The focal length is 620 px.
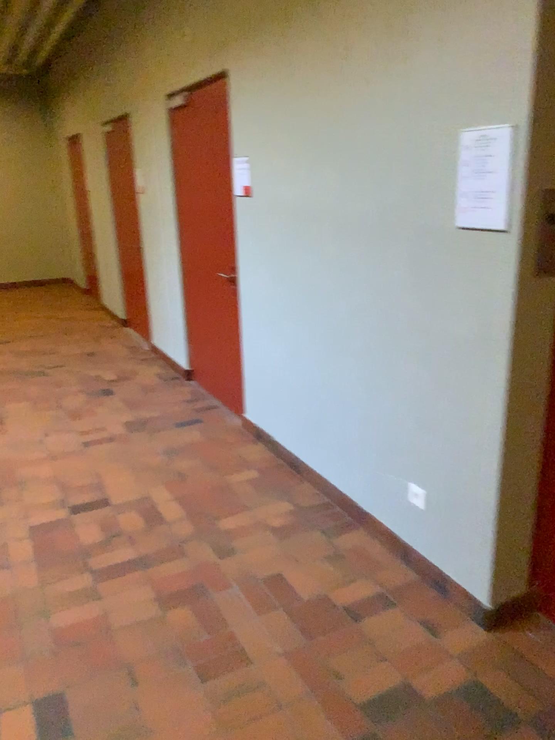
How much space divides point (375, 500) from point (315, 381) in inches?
26.6

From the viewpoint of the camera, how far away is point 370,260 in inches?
100.0

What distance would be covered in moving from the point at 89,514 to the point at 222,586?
2.99 feet

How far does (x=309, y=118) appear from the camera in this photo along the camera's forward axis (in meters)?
2.82

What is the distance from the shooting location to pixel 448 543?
7.81 ft

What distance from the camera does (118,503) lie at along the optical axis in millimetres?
3150

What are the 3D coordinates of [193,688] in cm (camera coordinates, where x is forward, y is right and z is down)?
(200, -27, 106)

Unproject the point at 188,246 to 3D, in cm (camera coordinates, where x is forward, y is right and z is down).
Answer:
(431, -62, -81)

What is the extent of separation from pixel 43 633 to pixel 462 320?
1.88 m

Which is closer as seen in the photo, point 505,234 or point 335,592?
point 505,234

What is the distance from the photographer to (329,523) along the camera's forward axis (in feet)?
9.55

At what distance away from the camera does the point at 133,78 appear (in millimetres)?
4688

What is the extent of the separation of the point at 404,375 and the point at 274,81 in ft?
5.47

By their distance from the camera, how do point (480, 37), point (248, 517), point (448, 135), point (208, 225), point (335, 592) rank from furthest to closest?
point (208, 225), point (248, 517), point (335, 592), point (448, 135), point (480, 37)

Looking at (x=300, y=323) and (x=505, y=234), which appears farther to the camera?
(x=300, y=323)

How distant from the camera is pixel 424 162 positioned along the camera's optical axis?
84.6 inches

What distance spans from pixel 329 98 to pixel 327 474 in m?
1.84

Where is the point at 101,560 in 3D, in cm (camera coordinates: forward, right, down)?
(267, -76, 86)

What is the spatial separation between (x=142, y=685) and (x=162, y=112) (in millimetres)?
3854

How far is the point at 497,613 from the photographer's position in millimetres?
2205

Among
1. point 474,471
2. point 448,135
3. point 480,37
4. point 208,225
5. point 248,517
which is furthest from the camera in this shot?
point 208,225

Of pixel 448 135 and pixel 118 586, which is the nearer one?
pixel 448 135

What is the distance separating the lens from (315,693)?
1.96 meters
